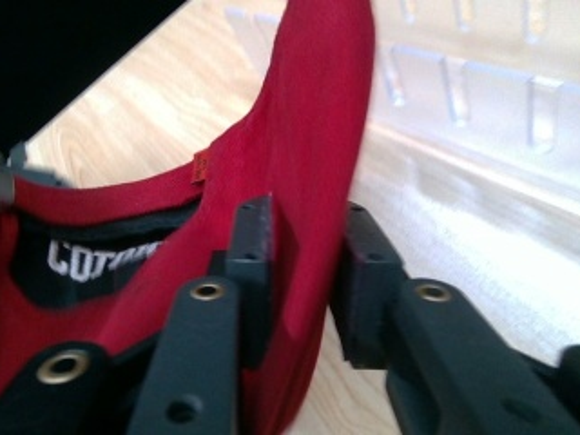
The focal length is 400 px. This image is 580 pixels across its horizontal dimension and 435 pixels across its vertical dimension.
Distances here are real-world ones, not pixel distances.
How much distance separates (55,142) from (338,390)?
1.318 feet

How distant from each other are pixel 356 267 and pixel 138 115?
1.205 ft

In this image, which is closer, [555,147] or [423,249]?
[555,147]

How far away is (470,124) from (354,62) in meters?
0.15

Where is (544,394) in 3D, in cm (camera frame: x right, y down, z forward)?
(3.2, 2.2, 5.1)

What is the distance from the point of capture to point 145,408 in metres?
0.05

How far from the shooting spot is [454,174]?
0.23 metres

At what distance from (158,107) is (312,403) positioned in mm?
304

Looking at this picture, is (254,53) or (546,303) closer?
(546,303)

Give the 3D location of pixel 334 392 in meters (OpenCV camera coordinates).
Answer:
(0.021, 0.085, 0.193)

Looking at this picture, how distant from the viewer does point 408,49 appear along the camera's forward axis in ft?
0.63

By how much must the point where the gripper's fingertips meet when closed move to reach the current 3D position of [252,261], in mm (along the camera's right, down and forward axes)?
(-9, 2, -35)

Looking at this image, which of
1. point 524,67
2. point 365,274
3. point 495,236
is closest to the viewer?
point 365,274

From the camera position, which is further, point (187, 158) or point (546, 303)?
point (187, 158)

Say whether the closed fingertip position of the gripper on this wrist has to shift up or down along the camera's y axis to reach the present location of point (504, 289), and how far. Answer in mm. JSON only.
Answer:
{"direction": "down", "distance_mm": 27}

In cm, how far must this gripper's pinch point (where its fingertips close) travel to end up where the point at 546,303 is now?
13.4

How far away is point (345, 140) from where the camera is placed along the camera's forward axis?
2.90 inches

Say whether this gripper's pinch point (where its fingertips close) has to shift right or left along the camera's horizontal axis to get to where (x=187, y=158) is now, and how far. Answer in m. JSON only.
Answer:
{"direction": "left", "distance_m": 0.087}

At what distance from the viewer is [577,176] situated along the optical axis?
0.605ft

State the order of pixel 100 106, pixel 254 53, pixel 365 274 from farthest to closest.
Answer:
pixel 100 106 → pixel 254 53 → pixel 365 274

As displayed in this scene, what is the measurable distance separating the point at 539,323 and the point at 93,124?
42.1 cm

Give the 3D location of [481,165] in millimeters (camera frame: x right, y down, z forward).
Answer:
(105, -29, 224)

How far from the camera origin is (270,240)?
0.09m

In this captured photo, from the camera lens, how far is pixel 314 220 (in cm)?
7.8

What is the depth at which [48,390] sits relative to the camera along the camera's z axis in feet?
0.17

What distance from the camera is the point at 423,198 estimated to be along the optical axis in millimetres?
227

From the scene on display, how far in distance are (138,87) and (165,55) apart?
49mm
